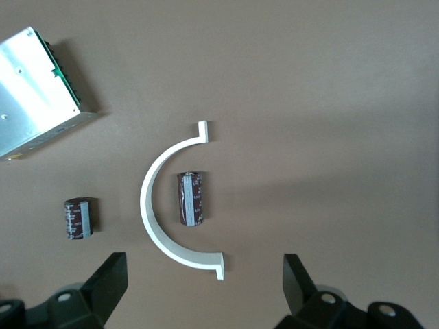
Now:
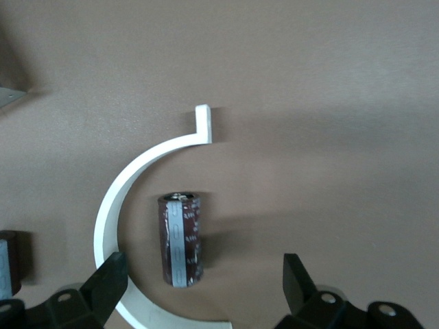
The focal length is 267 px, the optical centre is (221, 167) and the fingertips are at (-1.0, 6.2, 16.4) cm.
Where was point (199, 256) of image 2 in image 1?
[202, 207]
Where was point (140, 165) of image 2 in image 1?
[165, 157]
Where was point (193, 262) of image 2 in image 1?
[198, 211]
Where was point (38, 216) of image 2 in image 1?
[103, 188]
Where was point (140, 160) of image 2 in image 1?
[165, 153]
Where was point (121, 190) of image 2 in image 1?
[154, 173]
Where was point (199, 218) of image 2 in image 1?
[201, 186]
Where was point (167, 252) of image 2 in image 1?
[183, 205]
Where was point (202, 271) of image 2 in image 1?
[203, 218]
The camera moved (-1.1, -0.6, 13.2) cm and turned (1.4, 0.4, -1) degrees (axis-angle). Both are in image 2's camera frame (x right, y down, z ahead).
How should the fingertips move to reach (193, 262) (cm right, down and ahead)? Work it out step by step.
Same point in image 1: (198, 211)
Lens distortion: small
Corrected for the turn = (198, 211) rotated by (-1.4, -0.4, 1) degrees = (195, 217)
Parallax in y = 217 - 262 = -45 px
Pixels from centre = 217 - 167 = 50 px
Depth = (focal length * move down - pixels from centre * move ahead) / parallax = (267 * (-0.6) - 50 * 13.2) / (-45) = (-160.2 - 660) / (-45) = -820.2 / (-45) = 18.2 cm
Right of the camera = (x - centre x) * depth / focal length = (193 - 221) * 18.2 / 267 = -1.9 cm
Down from the camera = (y - centre y) * depth / focal length = (262 - 167) * 18.2 / 267 = 6.5 cm
Offset = (right, down, depth) - fingertips = (-1.9, 6.5, 18.2) - (-1.0, 6.2, 16.4) = (-0.9, 0.3, 1.8) cm
Between the fingers? no
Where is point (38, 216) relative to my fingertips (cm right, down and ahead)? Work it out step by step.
Same point in image 1: (103, 188)
Lens distortion: small
Corrected for the turn = (103, 188) rotated by (-1.4, -0.4, 1) degrees = (100, 193)
Parallax in x = 100 - 38 = 62 px
Pixels from centre = 100 - 221 = -121 px
Depth = (focal length * move right - pixels from centre * move ahead) / parallax = (267 * (-1.1) - (-121) * 13.2) / 62 = (-293.7 - (-1597.2)) / 62 = 1303.5 / 62 = 21.0 cm
Right of the camera: about -14.6 cm
Down from the camera: about 4.0 cm
Offset = (right, down, depth) - fingertips = (-14.6, 4.0, 21.0) - (-1.0, 6.2, 16.4) = (-13.6, -2.2, 4.6) cm
Between the fingers? no
